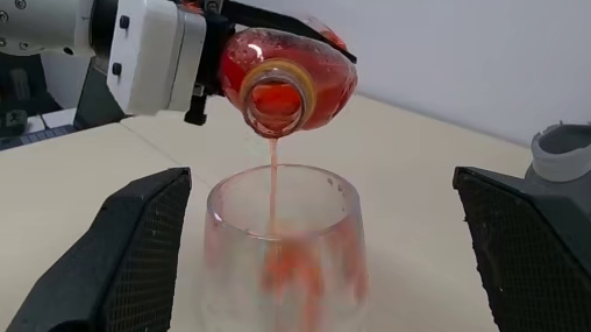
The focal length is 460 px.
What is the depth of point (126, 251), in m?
0.07
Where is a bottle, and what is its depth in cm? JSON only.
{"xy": [290, 82], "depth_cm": 18.2}
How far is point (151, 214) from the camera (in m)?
0.07
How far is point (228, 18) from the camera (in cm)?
22.4
